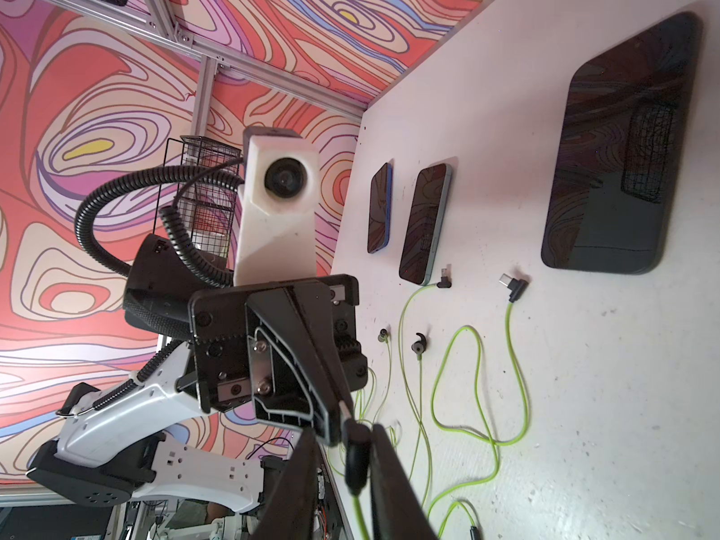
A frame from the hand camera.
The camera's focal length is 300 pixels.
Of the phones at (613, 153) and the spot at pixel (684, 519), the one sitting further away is the phones at (613, 153).
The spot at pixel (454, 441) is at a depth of 31.2cm.
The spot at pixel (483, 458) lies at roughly 27.8cm from the camera.
